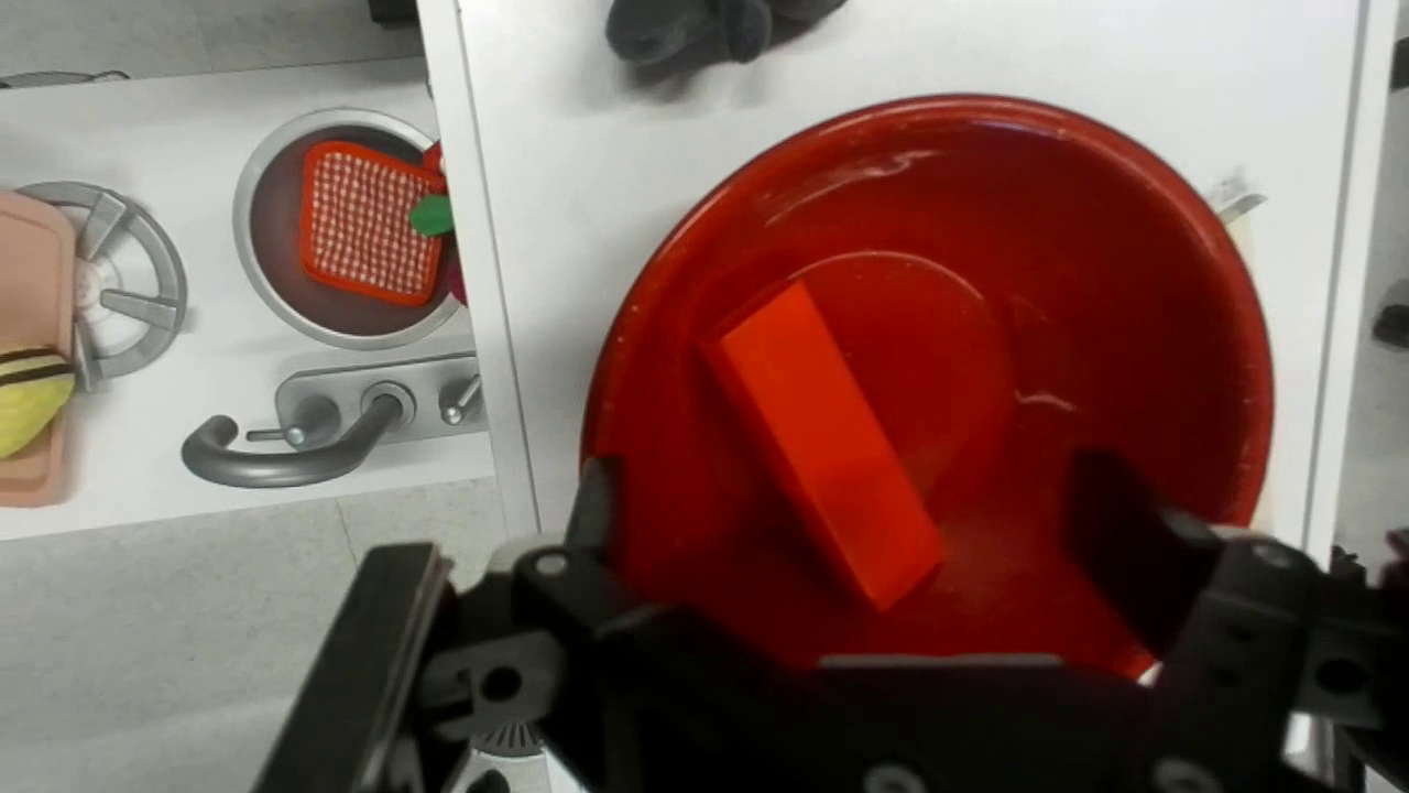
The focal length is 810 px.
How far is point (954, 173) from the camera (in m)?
0.180
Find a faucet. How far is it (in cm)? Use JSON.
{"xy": [242, 469], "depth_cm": 43.6}
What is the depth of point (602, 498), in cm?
13.4
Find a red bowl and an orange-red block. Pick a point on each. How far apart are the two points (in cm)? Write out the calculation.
Red bowl: pixel (1015, 260), depth: about 20.0 cm
Orange-red block: pixel (775, 359), depth: about 19.4 cm
Gap across the image: about 6.5 cm
Depth gap = 20.0 - 19.4 = 0.6 cm
Total distance = sqrt(gap across the image^2 + depth gap^2) = sqrt(6.5^2 + 0.6^2) = 6.5 cm
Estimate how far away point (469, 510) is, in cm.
110.2
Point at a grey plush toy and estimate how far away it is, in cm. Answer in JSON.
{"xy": [653, 34], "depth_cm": 17.0}
